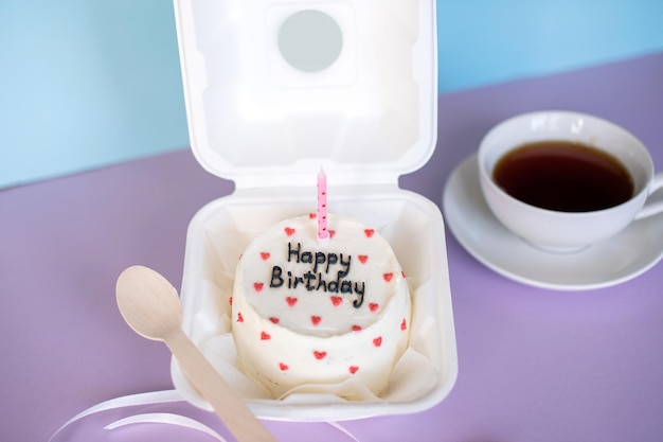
point-to-point distance the pink striped candle near (322, 208)–the dark tea in cup near (563, 176): 176 millimetres
direct distance the white frosted cake near (320, 307)–pixel (376, 135): 133 millimetres
viewer distance to the pink striped candle near (322, 208): 588 millimetres
the spoon bowl near (148, 303) depth: 582 millimetres
